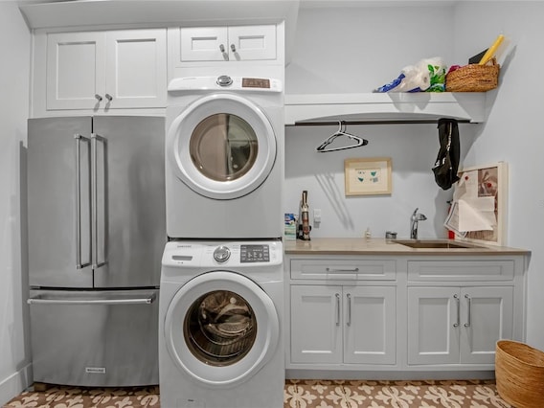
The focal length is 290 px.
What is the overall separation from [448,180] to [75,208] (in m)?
2.69

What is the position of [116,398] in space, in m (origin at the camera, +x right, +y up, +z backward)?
(-0.98, -1.22, -1.80)

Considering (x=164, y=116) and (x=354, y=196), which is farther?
(x=354, y=196)

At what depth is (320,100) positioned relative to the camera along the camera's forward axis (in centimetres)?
225

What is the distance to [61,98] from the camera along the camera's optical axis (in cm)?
201

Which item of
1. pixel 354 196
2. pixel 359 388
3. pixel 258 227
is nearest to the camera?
pixel 258 227

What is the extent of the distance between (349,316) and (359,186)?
1.15 meters

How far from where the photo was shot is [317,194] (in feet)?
8.64

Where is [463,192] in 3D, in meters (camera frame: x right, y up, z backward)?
(1.59, 0.09, -2.43)

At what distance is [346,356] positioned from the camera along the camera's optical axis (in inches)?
77.8

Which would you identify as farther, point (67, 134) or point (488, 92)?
point (488, 92)

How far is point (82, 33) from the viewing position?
2008mm

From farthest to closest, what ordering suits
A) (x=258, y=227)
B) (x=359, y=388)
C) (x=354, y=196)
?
(x=354, y=196) → (x=359, y=388) → (x=258, y=227)

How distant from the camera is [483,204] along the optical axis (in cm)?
224

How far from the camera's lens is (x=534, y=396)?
1658mm

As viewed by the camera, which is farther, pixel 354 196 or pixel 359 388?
pixel 354 196

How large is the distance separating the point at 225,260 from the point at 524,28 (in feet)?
8.03

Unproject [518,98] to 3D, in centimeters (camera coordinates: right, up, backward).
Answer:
(167, 72, -199)

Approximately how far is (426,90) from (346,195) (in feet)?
3.37

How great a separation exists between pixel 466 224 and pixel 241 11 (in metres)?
2.30

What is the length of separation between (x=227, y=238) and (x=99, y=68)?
1.53 meters

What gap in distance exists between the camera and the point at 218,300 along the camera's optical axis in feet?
5.30

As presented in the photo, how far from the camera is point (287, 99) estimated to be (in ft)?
7.39
